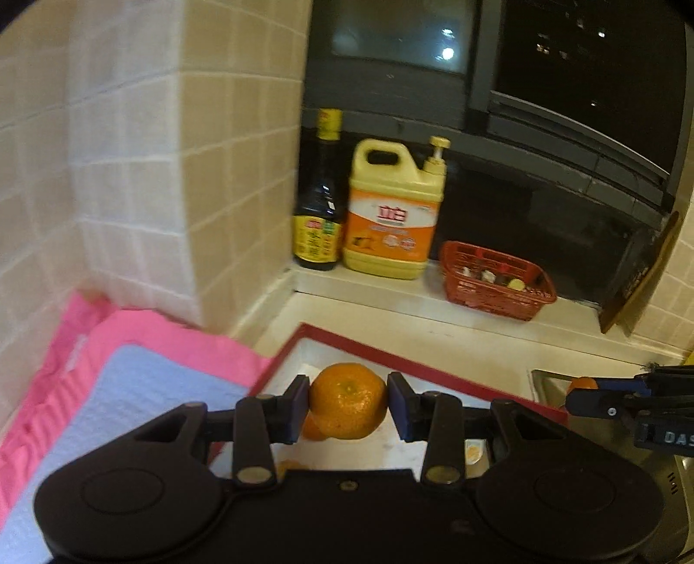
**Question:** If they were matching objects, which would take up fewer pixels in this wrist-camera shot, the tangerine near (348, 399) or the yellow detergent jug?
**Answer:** the yellow detergent jug

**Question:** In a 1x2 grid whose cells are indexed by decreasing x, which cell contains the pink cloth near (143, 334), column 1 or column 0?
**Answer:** column 1

